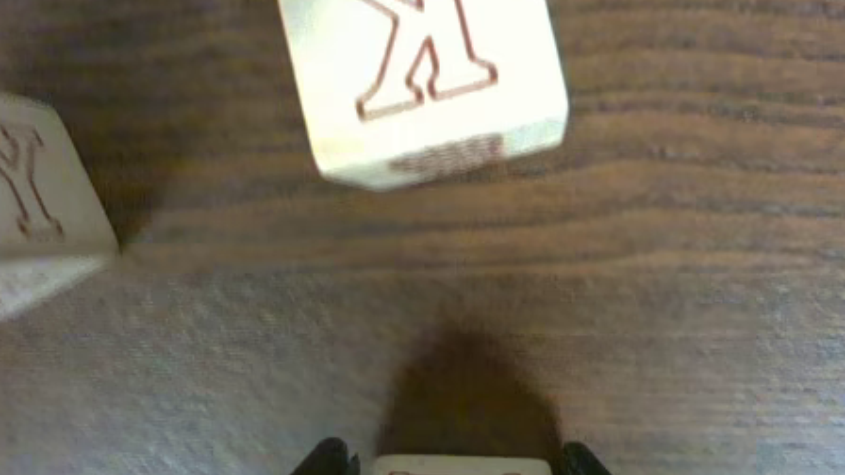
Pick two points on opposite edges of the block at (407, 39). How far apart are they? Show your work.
Physical size ≈ 3.0 cm
Edge pixels: (292, 65), (546, 9)
Size in the image = √((546 - 292)² + (65 - 9)²) = 260 px
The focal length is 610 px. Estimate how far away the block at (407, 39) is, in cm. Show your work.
Distance from the camera = focal length × physical size / size in the image = 610 × 3.0 / 260 = 7.0 cm
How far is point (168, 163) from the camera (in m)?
0.108
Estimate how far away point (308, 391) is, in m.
0.105
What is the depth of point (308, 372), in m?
0.105
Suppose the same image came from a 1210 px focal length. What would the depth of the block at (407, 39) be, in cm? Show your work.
Distance from the camera = focal length × physical size / size in the image = 1210 × 3.0 / 260 = 14.0 cm
